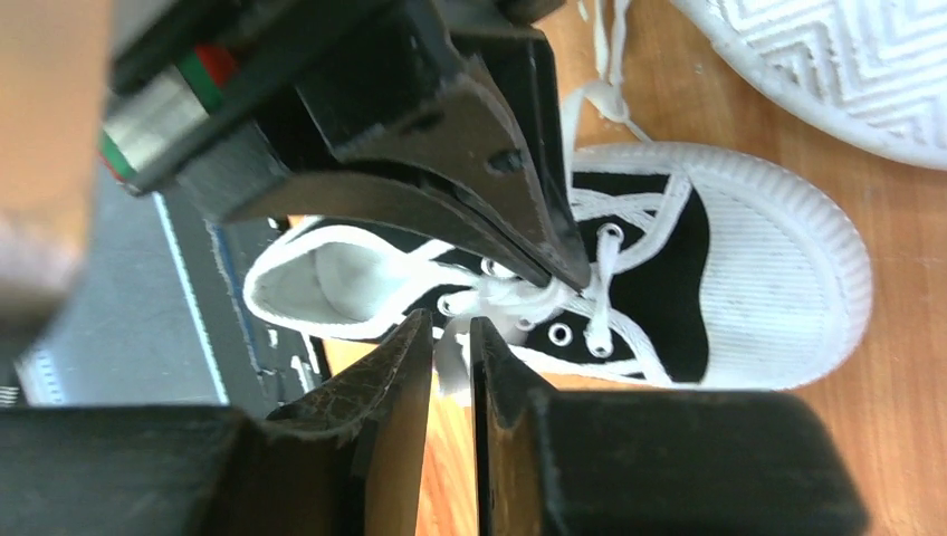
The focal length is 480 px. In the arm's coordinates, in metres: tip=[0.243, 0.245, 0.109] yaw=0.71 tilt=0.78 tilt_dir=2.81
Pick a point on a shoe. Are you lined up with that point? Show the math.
Shoe: pixel (725, 302)
Spot straight below the gripper: (547, 261)
Gap right in the picture ≈ 0.077 m
Gap up in the picture ≈ 0.002 m
Picture right, in the arm's axes = (cos(yaw), sin(yaw)) = (cos(0.71), sin(0.71)) = (0.758, 0.652)
Picture up, in the arm's axes = (-sin(yaw), cos(yaw)) = (-0.652, 0.758)
Move = gap right * picture right + gap up * picture up = 0.077 * (0.758, 0.652) + 0.002 * (-0.652, 0.758) = (0.057, 0.052) m
Target = tip + move = (0.243, 0.245) + (0.057, 0.052) = (0.300, 0.297) m
Length of the move = sqrt(0.057^2 + 0.052^2) = 0.077 m
Lined up (within 0.02 m)? 0.077 >= 0.02, so no
